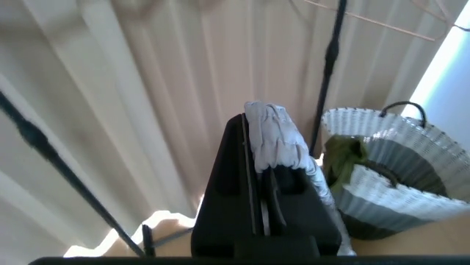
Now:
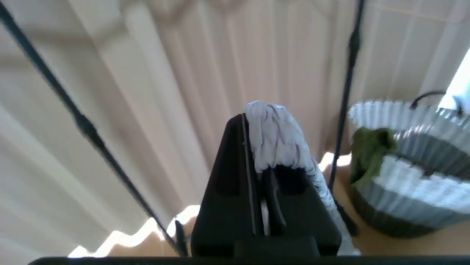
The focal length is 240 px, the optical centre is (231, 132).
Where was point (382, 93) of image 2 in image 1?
[354, 100]
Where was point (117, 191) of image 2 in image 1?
[76, 198]
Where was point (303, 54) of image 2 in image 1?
[280, 59]
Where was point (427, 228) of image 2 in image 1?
[390, 231]
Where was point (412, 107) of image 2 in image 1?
[381, 115]
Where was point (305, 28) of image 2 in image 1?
[282, 32]
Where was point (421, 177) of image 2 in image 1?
[388, 185]
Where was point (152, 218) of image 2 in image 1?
[115, 228]
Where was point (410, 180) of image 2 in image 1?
[378, 188]
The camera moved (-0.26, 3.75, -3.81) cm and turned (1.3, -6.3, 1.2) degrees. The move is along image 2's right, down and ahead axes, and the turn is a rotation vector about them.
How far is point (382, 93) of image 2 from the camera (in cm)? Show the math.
Same point in image 1: (354, 100)
Lens distortion: small
With the camera's turn undone = (354, 100) rotated by (-1.3, 6.3, -1.2) degrees = (388, 101)
Parallax in y = 101 - 93 = 8 px, too small to triangulate
Estimated depth ≈ 107.0 cm
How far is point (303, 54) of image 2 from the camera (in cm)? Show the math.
Same point in image 1: (280, 59)
Lens distortion: small
With the camera's turn undone = (280, 59) rotated by (-1.3, 6.3, -1.2) degrees = (306, 62)
Parallax in y = 62 - 54 = 8 px, too small to triangulate
Estimated depth ≈ 84.1 cm
